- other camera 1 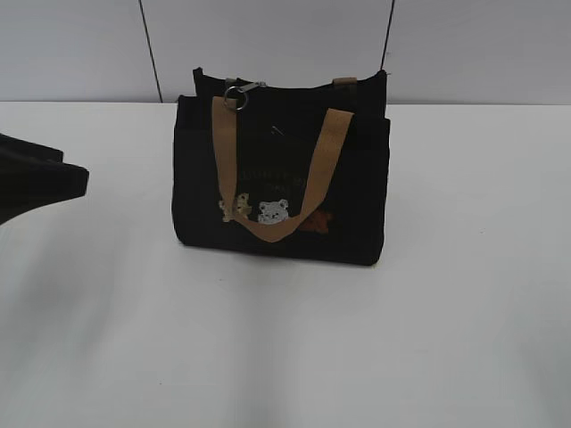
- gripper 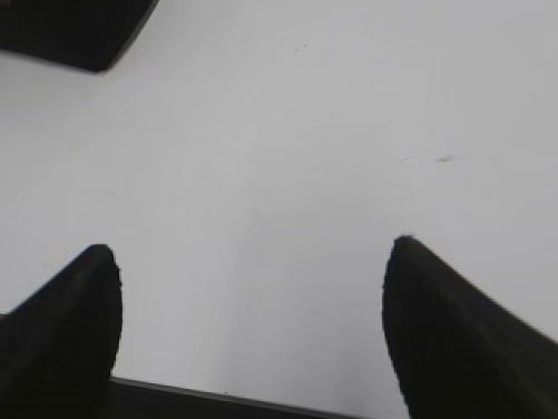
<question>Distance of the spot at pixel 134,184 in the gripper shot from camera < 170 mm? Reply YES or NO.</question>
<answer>NO.</answer>
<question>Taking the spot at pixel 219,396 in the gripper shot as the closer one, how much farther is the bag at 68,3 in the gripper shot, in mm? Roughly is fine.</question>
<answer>67 mm.</answer>
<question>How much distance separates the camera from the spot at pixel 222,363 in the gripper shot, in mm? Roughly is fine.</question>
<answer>322 mm.</answer>
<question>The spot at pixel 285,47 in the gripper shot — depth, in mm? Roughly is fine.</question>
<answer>445 mm.</answer>
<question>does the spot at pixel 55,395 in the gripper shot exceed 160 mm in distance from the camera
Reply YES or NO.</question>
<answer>NO.</answer>
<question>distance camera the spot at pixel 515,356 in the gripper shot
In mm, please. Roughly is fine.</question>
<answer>79 mm.</answer>
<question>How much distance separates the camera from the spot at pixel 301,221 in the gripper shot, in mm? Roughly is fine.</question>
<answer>369 mm.</answer>
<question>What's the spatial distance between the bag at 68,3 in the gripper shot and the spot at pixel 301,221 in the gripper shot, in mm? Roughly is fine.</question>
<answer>230 mm.</answer>
